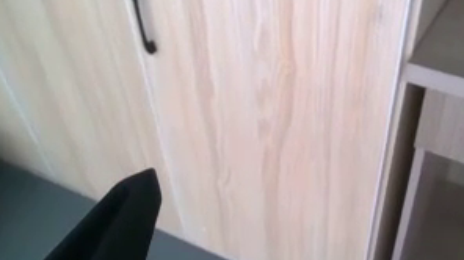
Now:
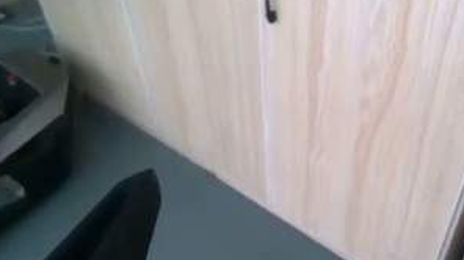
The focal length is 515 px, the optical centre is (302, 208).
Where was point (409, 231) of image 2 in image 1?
[333, 246]
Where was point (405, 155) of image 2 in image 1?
[314, 173]
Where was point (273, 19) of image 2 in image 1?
[153, 50]
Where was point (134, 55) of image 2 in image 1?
[10, 100]
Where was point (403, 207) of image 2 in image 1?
[322, 224]
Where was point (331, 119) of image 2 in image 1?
[233, 146]
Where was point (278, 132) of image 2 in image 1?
[181, 164]
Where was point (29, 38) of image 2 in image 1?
out of view
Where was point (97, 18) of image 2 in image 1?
out of view
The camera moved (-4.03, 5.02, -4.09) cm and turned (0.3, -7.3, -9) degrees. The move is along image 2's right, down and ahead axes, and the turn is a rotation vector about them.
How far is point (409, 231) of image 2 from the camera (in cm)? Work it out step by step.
Match in image 1: (333, 246)
Lens distortion: small
Without the rotation = (333, 246) rotated by (-0.3, 7.3, 9) degrees = (393, 259)
Shift in y = 259 − 231 = 28 px
Pixels from centre = 259 − 208 = 51 px
Depth = (focal length × move down − pixels from centre × move ahead) / shift = (515 × 5.02 − 51 × (-4.09)) / 28 = (2585.3 − (-208.59)) / 28 = 2793.89 / 28 = 99.8 cm
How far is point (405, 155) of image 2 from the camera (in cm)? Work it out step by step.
Match in image 1: (314, 173)
Lens distortion: small
Without the rotation = (314, 173) rotated by (-0.3, 7.3, 9) degrees = (385, 183)
Shift in y = 183 − 155 = 28 px
Pixels from centre = 183 − 208 = -25 px
Depth = (focal length × move down − pixels from centre × move ahead) / shift = (515 × 5.02 − (-25) × (-4.09)) / 28 = (2585.3 − 102.25) / 28 = 2483.05 / 28 = 88.7 cm
